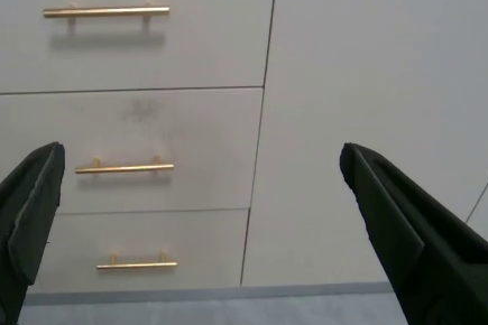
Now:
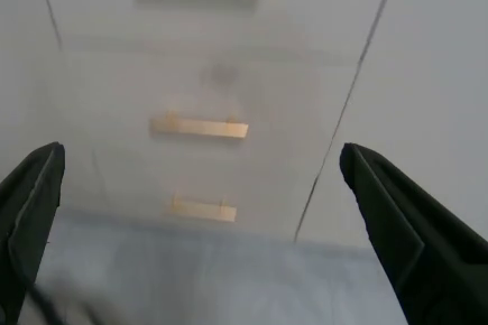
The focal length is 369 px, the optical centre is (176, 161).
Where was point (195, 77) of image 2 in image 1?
[116, 118]
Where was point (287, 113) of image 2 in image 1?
[208, 146]
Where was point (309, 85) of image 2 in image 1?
[222, 115]
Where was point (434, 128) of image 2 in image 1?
[338, 145]
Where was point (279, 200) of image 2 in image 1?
[218, 242]
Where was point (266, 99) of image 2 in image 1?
[186, 133]
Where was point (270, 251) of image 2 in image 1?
[219, 306]
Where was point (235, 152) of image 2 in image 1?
[165, 195]
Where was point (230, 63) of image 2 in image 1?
[147, 100]
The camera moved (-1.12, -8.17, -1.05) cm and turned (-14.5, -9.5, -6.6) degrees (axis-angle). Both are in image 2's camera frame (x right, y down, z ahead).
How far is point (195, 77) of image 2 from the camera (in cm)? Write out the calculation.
Same point in image 1: (116, 118)
Lens distortion: small
With the camera's turn undone = (116, 118) rotated by (14.5, 9.5, 6.6) degrees = (187, 16)
Disparity in y = 16 - 77 = -61 px
Pixels from centre = 16 - 161 = -145 px
Depth = (focal length * move down - pixels from centre * move ahead) / disparity = (369 * (-8.17) - (-145) * (-1.05)) / (-61) = (-3014.73 - 152.25) / (-61) = -3166.98 / (-61) = 51.9 cm
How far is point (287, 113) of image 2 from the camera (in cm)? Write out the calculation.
Same point in image 1: (208, 146)
Lens distortion: small
With the camera's turn undone = (208, 146) rotated by (14.5, 9.5, 6.6) degrees = (281, 55)
Disparity in y = 55 - 113 = -58 px
Pixels from centre = 55 - 161 = -106 px
Depth = (focal length * move down - pixels from centre * move ahead) / disparity = (369 * (-8.17) - (-106) * (-1.05)) / (-58) = (-3014.73 - 111.3) / (-58) = -3126.03 / (-58) = 53.9 cm
